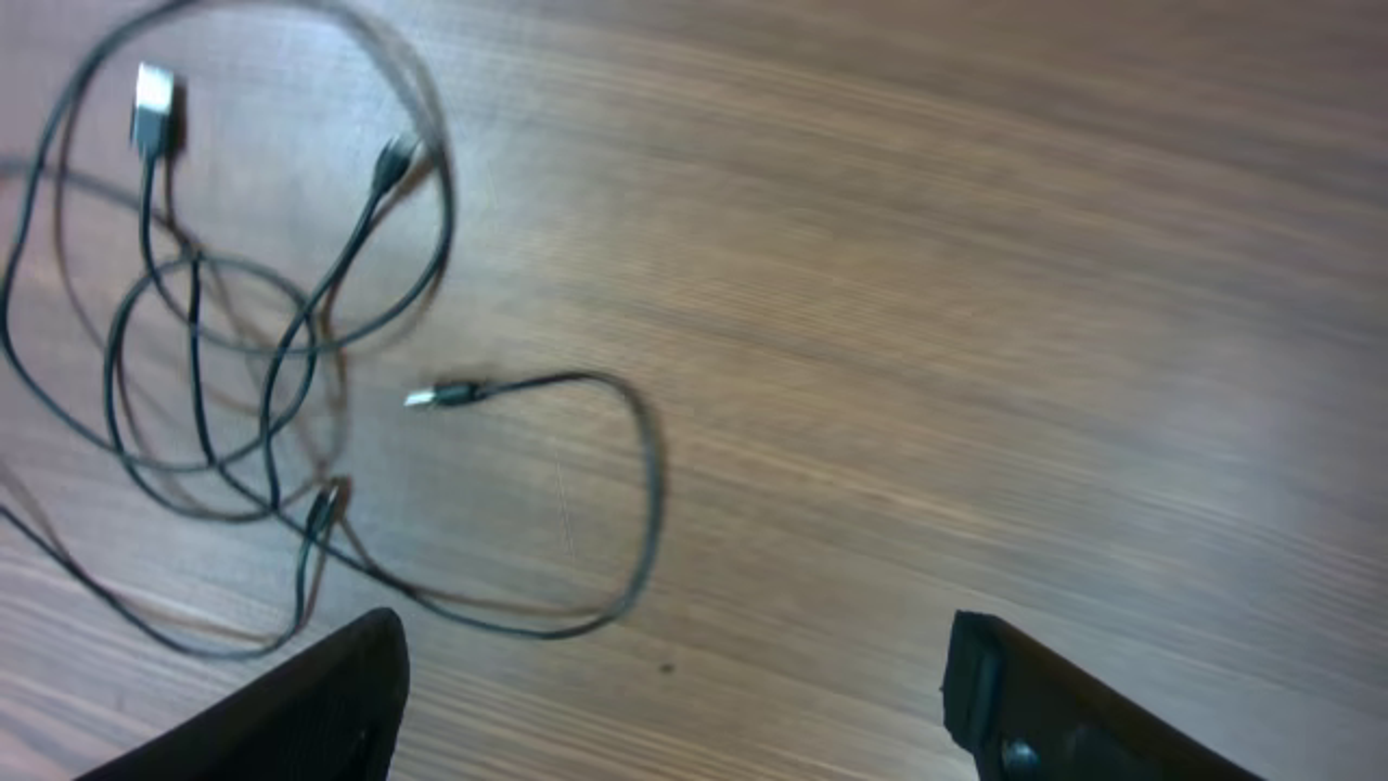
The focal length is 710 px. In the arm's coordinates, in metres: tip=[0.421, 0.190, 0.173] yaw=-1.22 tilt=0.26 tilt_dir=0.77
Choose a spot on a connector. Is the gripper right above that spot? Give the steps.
Connector: at (157, 85)
Going straight down, the gripper lands at: (740, 387)
Error right in the picture: about -0.237 m
Error up in the picture: about 0.118 m
Picture right, in the arm's axes = (cos(yaw), sin(yaw)) = (cos(-1.22), sin(-1.22)) = (0.344, -0.939)
Picture up, in the arm's axes = (-sin(yaw), cos(yaw)) = (0.939, 0.344)
Move = error right * picture right + error up * picture up = -0.237 * (0.344, -0.939) + 0.118 * (0.939, 0.344) = (0.029, 0.263) m
Target = tip + move = (0.421, 0.190) + (0.029, 0.263) = (0.450, 0.453) m
Distance to move = sqrt(0.029^2 + 0.263^2) = 0.265 m
Lined up (within 0.02 m)? 0.265 >= 0.02, so no
